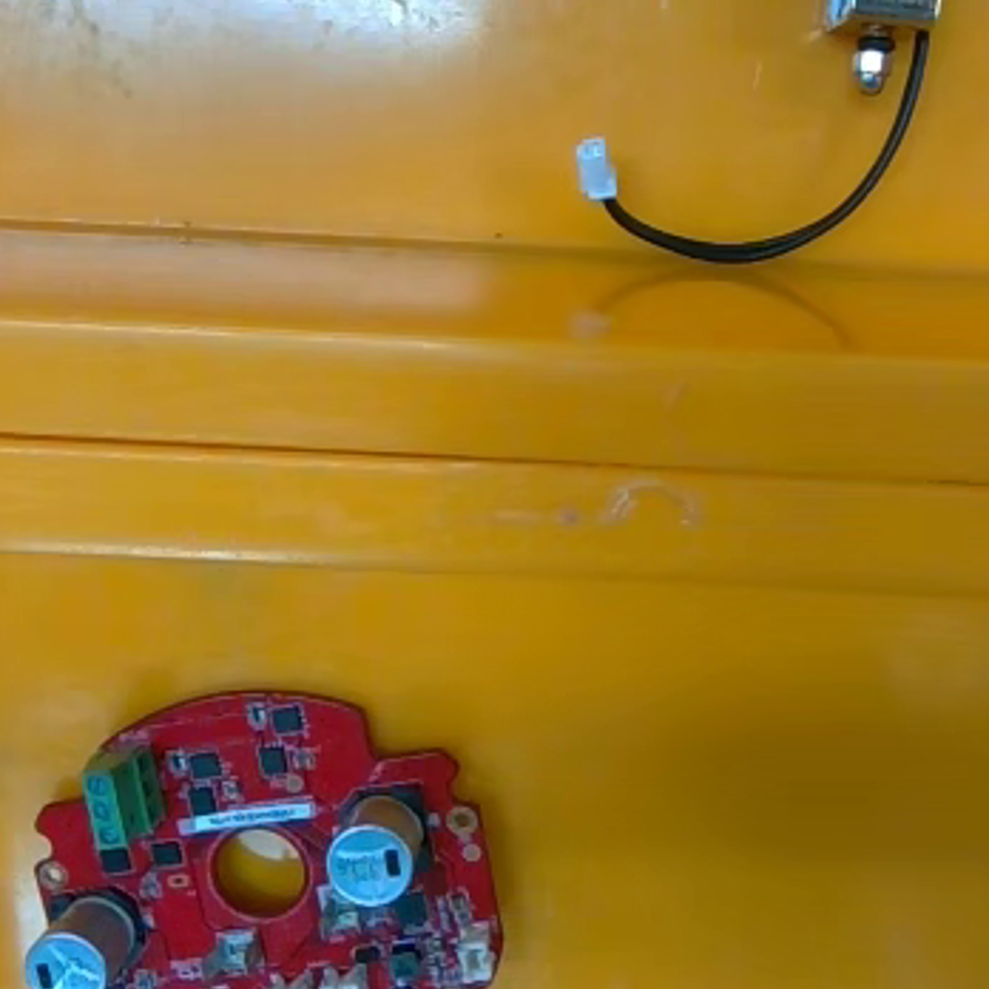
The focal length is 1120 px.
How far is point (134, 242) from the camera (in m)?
0.187
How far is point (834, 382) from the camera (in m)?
0.133
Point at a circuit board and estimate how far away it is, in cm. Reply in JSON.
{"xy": [396, 890], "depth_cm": 20.4}
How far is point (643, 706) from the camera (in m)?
0.217
